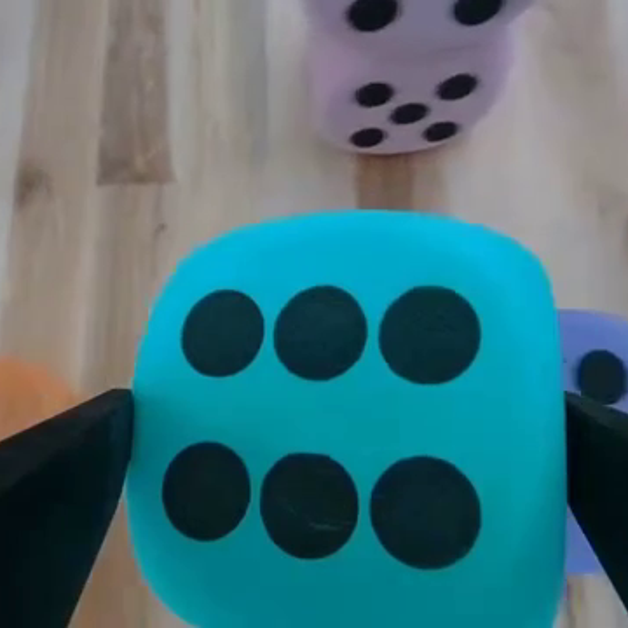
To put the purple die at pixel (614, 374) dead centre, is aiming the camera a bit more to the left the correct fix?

no

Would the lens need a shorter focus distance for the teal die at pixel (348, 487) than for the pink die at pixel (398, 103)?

yes

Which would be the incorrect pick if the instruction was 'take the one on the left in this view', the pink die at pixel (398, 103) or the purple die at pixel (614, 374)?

the purple die

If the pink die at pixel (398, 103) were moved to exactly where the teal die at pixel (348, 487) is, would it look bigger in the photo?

yes

